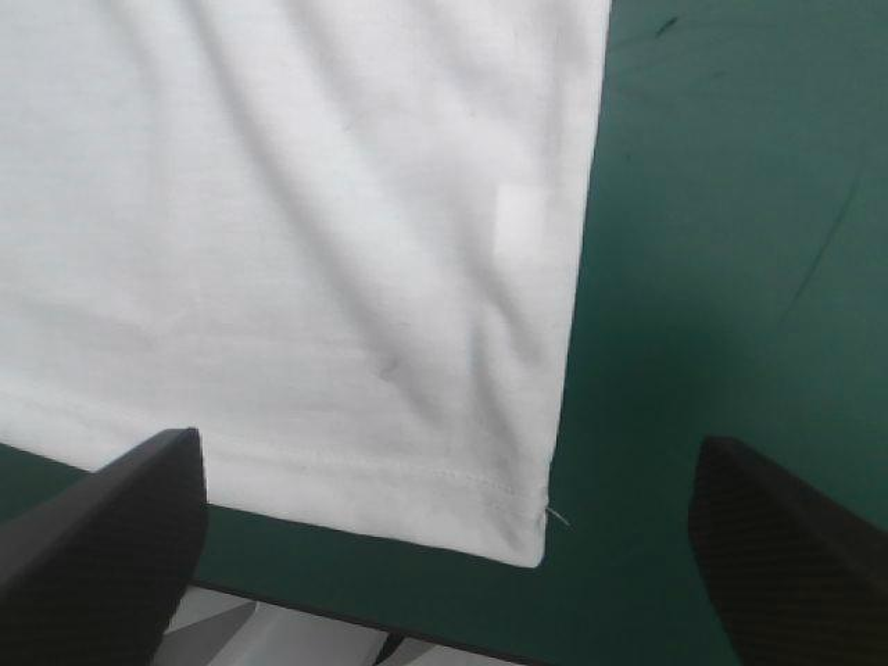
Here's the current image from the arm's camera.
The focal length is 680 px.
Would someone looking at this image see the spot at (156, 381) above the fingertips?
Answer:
Yes
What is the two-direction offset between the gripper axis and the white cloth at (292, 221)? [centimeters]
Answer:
4.5 to the left and 2.4 up
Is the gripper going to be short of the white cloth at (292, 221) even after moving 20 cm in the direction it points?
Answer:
No
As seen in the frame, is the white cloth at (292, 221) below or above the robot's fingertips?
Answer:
Above
